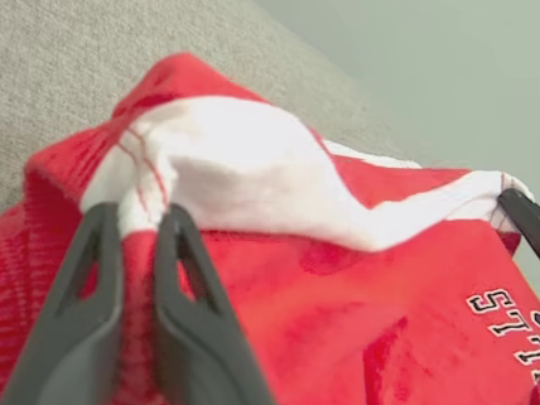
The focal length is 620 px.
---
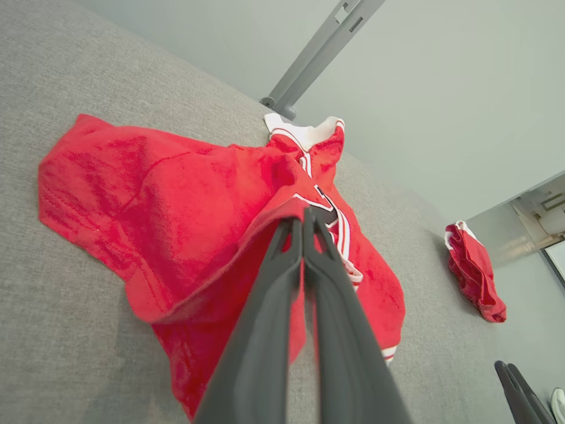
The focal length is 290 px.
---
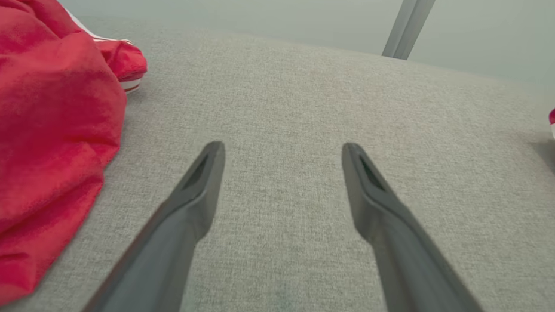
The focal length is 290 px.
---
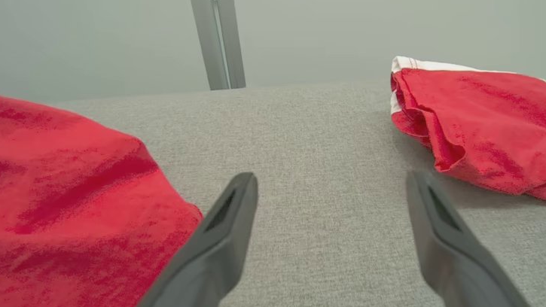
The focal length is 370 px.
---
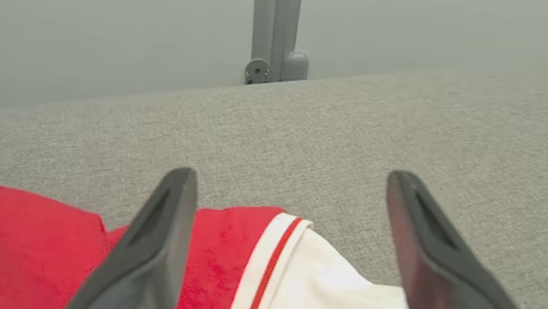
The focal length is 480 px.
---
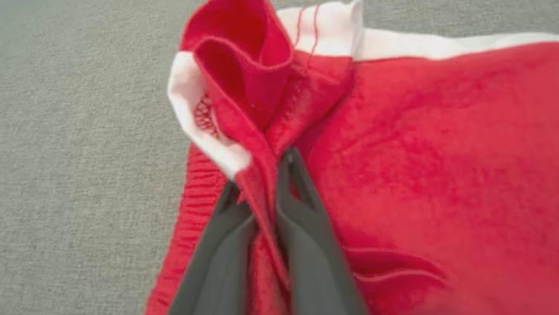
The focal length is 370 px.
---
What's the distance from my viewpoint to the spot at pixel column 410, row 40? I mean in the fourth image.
71.6 cm.

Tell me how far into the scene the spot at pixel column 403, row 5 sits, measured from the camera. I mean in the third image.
64.4 cm.

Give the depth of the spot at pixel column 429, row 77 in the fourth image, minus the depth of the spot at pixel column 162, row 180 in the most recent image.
12.9 cm.

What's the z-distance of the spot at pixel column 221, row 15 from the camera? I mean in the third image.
65.9 cm.

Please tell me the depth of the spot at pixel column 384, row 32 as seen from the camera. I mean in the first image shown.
80.9 cm.

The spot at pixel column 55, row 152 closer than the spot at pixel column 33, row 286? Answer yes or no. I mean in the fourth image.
No.

